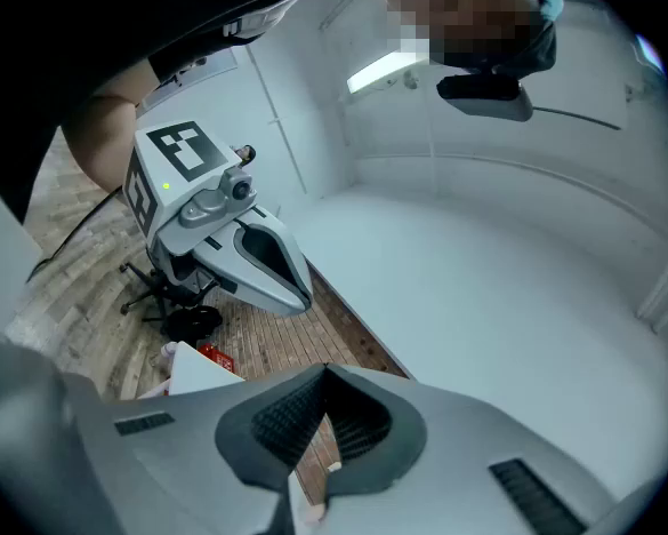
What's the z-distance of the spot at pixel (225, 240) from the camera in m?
0.13 m.
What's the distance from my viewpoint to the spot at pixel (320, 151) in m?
2.43 m.
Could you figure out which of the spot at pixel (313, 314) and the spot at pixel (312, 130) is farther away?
The spot at pixel (312, 130).
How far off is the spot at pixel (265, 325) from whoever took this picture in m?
1.23 m.
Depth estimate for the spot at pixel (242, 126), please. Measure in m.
1.77 m.
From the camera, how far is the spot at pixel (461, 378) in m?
0.53 m.
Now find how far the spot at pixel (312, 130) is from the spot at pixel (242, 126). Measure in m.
1.01 m.
